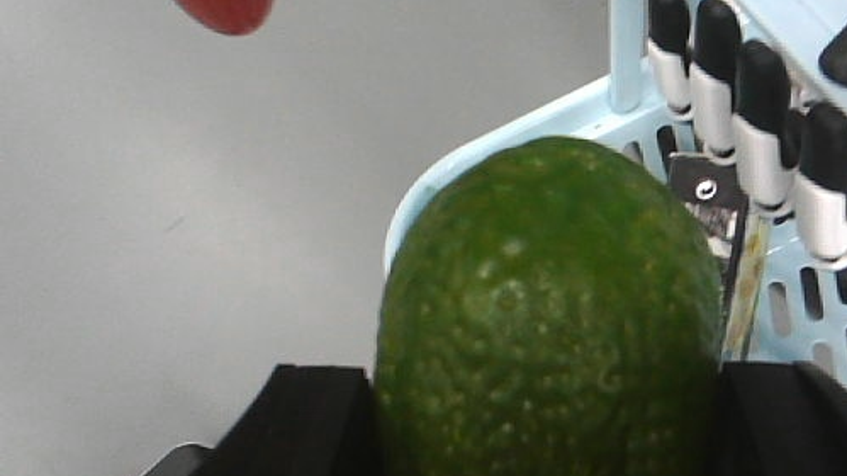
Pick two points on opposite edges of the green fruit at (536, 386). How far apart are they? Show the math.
Real size ≈ 4.6 cm
Edges: (374, 386), (713, 386)
Size in the image = 713 - 374 = 339 px
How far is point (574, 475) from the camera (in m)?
0.10
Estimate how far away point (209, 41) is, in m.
1.20
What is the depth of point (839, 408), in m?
0.10
